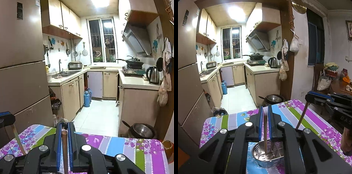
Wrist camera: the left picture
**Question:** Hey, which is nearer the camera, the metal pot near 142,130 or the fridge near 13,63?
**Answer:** The fridge

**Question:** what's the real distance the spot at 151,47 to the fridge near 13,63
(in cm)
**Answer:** 185.4 cm

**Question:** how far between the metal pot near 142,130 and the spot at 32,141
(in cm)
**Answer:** 123.1 cm

